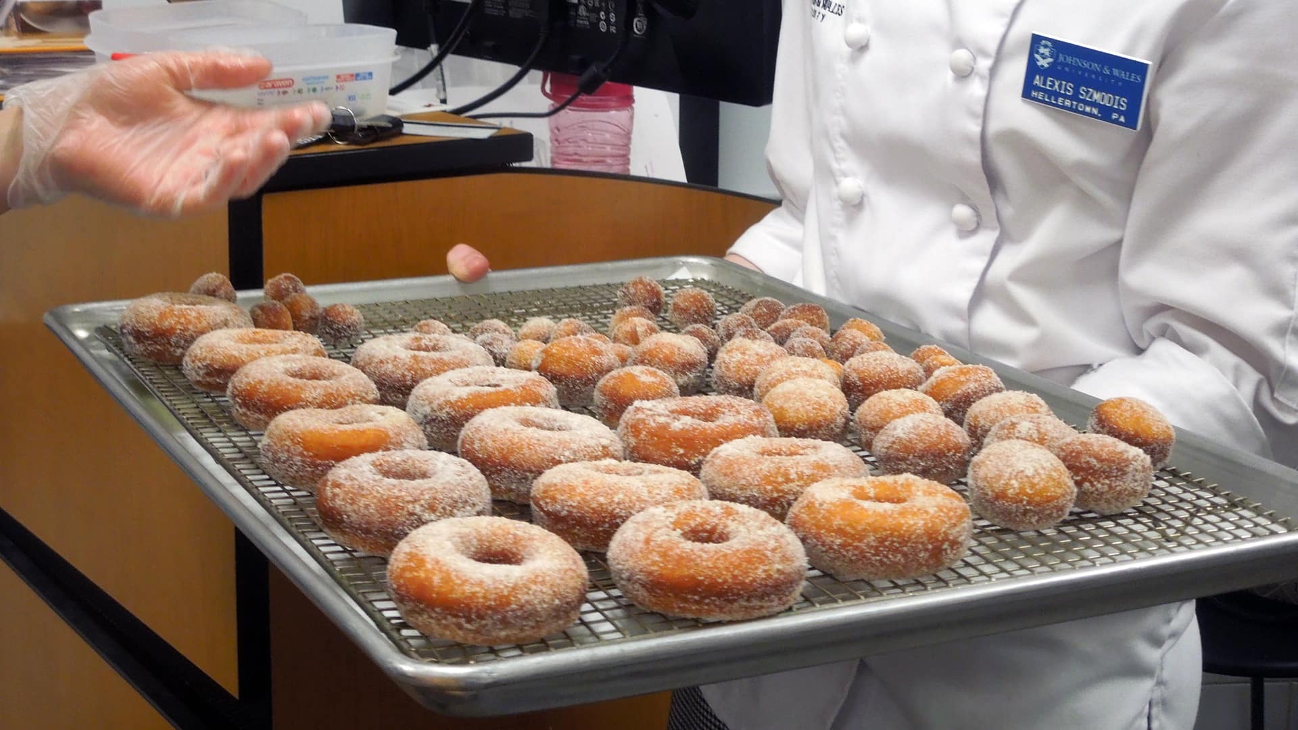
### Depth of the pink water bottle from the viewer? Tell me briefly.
163.5 cm.

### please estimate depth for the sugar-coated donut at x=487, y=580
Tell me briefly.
I'd say 82.7 cm.

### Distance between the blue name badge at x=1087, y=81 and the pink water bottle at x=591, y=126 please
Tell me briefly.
65.2 cm or so.

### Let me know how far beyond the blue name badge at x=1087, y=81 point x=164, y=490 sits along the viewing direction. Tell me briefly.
Estimated 25.2 cm.

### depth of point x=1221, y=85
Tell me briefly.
The depth is 103.0 cm.

